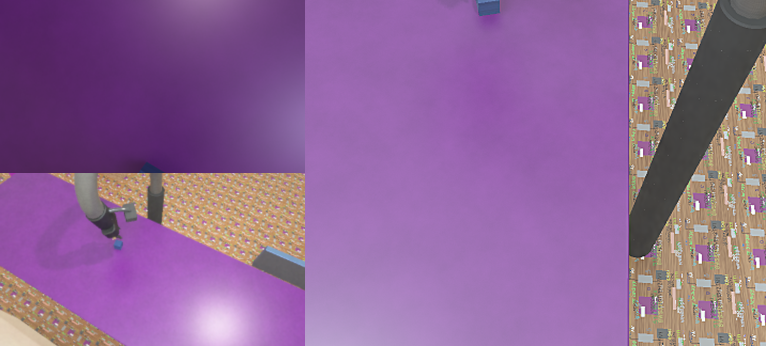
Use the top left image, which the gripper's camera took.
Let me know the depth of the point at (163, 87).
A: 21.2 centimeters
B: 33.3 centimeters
A

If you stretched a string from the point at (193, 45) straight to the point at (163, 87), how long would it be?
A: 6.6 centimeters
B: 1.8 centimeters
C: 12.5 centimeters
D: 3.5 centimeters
D

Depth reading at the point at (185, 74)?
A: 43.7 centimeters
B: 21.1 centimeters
B

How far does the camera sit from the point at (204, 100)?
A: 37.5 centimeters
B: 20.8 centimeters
B

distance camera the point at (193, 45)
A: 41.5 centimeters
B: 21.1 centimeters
B

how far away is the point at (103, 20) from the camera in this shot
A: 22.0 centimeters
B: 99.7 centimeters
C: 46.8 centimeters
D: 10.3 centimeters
A

